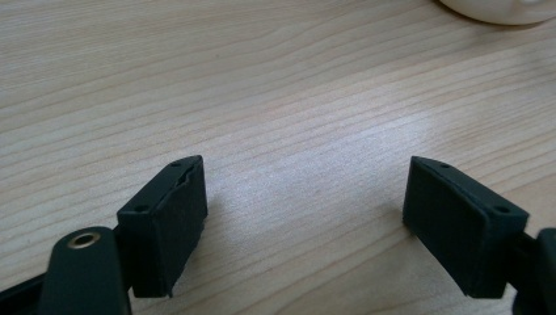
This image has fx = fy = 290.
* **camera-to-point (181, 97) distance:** 13.1 cm
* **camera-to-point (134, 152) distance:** 11.6 cm
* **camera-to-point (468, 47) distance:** 14.9 cm
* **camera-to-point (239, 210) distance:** 10.5 cm
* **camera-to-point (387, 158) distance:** 11.6 cm
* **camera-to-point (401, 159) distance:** 11.6 cm
